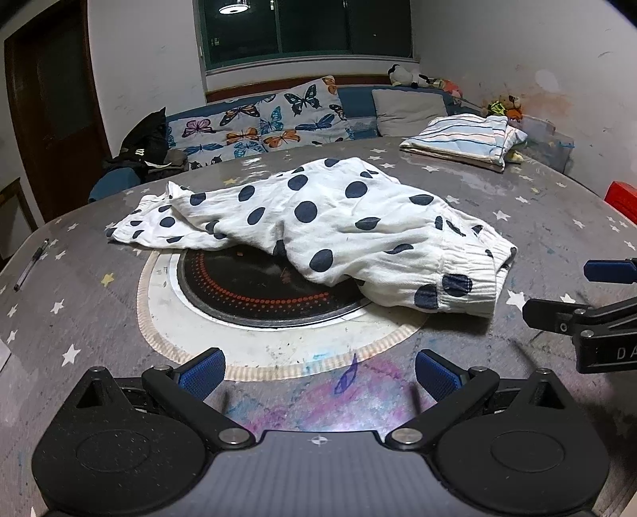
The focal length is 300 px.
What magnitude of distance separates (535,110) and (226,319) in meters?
2.281

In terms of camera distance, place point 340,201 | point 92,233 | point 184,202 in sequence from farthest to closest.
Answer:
1. point 92,233
2. point 184,202
3. point 340,201

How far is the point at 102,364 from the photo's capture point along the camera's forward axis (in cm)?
18.0

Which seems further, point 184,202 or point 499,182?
point 499,182

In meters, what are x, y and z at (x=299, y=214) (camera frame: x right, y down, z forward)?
(-0.019, -0.057, 0.256)

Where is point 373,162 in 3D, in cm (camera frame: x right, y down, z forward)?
(8.7, -19.4, 46.2)

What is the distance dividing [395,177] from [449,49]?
103.93 inches

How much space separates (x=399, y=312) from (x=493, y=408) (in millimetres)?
128

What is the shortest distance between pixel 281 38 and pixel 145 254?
277.8cm

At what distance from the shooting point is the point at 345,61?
7.033 ft

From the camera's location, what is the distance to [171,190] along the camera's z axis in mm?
358

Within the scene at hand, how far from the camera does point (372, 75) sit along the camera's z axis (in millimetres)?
2091

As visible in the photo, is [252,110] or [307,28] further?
[307,28]

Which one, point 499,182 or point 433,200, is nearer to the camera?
point 433,200

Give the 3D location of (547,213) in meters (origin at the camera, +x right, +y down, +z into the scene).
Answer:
(0.314, -0.092, 0.316)

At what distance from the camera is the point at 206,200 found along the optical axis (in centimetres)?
31.6

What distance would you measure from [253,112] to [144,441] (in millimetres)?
1955

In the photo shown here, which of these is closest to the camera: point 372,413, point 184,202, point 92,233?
point 372,413

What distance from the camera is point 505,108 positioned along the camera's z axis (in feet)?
5.171

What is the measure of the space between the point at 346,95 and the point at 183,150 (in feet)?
3.793

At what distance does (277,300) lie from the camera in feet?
0.760

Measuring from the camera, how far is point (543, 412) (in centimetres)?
5.7

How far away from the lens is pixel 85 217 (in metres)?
0.429
